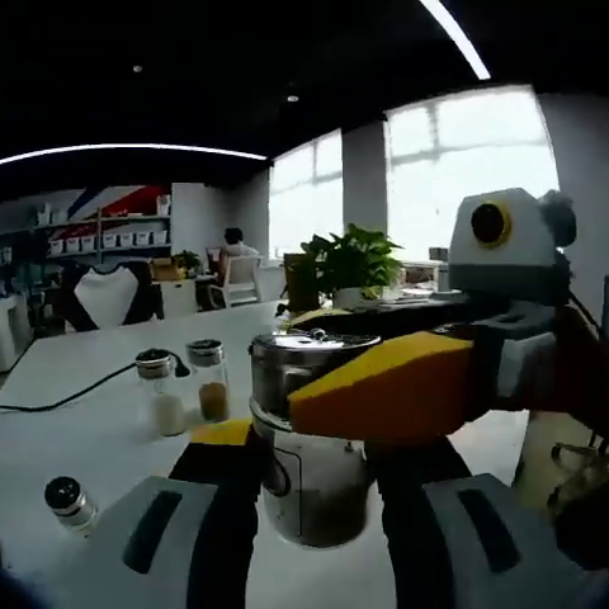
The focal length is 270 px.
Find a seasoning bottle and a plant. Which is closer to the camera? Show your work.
Seasoning bottle: at (206, 354), depth ≈ 35.8 cm
Plant: at (350, 260), depth ≈ 94.1 cm
Compare the depths: 35.8 < 94.1
Closer: seasoning bottle
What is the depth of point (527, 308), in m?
0.097
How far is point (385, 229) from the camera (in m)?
2.713
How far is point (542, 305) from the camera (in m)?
0.101
